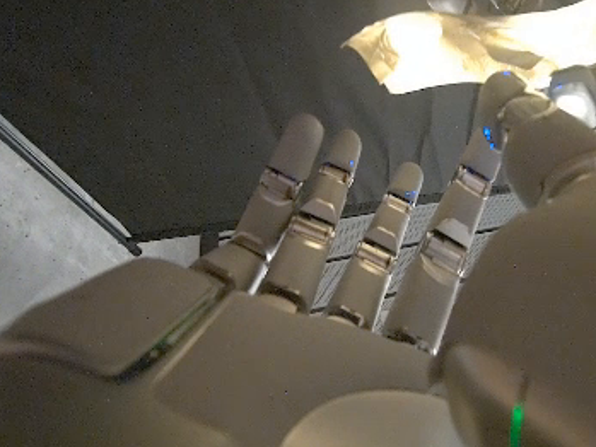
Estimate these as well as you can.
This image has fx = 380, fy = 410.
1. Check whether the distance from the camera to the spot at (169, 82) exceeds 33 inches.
no
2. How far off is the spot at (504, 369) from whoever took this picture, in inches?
1.9 inches or so.
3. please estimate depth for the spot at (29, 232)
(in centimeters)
The spot at (29, 232) sits about 85.9 centimeters away.
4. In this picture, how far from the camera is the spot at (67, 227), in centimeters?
About 96.1 centimeters from the camera.
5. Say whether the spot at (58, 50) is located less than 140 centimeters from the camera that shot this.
yes
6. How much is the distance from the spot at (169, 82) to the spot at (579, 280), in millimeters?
Best guess: 652 millimeters.
